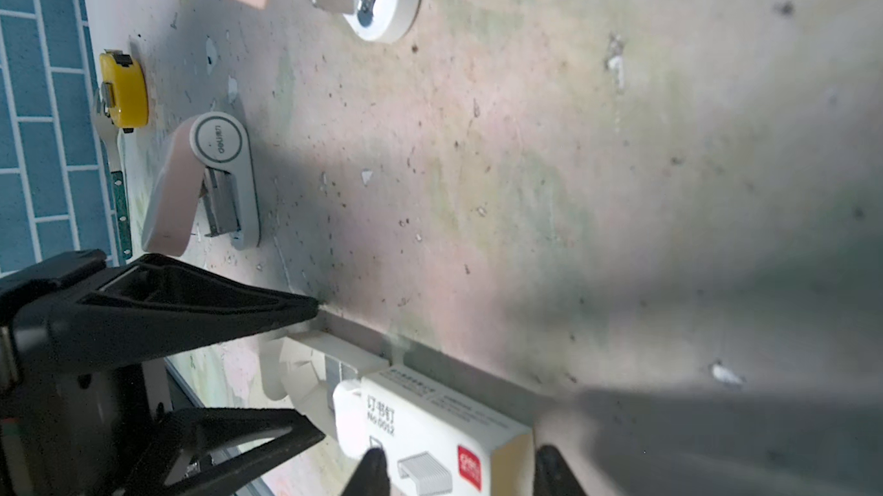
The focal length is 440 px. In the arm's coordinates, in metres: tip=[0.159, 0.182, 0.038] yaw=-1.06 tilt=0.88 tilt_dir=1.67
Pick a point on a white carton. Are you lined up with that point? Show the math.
White carton: pixel (458, 451)
Where the gripper would land if lowered straight down: (482, 447)
Offset right in the image ≈ -0.006 m
Offset up in the image ≈ -0.002 m
Image right, in the arm's axes = (cos(yaw), sin(yaw)) = (cos(-1.06), sin(-1.06)) = (0.489, -0.872)
Image up, in the arm's axes = (-sin(yaw), cos(yaw)) = (0.872, 0.489)
Move = offset right × image right + offset up × image up = -0.006 × (0.489, -0.872) + (-0.002) × (0.872, 0.489) = (-0.005, 0.004) m
Goal = tip + move = (0.159, 0.182) + (-0.005, 0.004) = (0.154, 0.186) m
Distance to move = √((-0.005)² + 0.004²) = 0.006 m
Lined up (within 0.02 m)? 0.006 < 0.02, so yes
